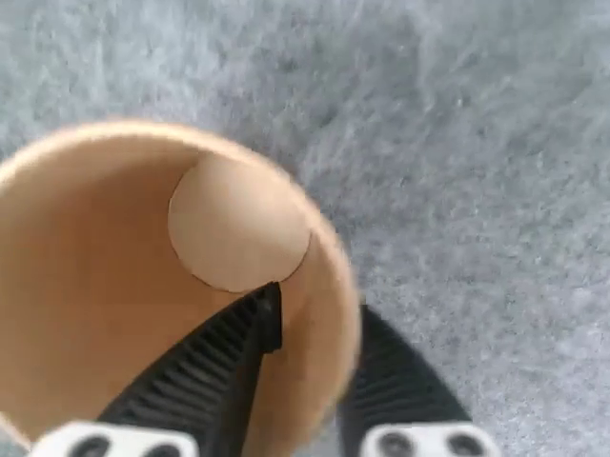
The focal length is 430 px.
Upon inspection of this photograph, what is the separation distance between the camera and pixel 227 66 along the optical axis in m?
0.153

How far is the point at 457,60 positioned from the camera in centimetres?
15.3

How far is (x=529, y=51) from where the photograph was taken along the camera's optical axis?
6.02 inches

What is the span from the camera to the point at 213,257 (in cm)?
17.1

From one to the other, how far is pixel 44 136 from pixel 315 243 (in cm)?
10.6

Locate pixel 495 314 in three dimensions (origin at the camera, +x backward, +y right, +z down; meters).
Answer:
(-0.181, 0.076, 0.036)

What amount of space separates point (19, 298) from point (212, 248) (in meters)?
0.074

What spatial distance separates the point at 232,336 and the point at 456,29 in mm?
127

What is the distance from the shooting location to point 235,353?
10.2 centimetres

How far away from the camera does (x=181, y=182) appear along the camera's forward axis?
163mm

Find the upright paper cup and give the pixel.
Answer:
(114,286)

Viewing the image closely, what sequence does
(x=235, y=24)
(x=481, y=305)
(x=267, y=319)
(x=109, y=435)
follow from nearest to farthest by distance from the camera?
(x=109, y=435) → (x=267, y=319) → (x=235, y=24) → (x=481, y=305)

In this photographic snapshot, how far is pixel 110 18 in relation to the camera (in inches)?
5.80

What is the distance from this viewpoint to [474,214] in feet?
0.553

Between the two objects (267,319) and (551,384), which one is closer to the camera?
(267,319)

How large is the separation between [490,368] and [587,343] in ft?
0.141

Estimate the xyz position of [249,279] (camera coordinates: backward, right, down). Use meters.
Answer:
(-0.174, -0.026, 0.020)

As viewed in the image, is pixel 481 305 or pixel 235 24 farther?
pixel 481 305
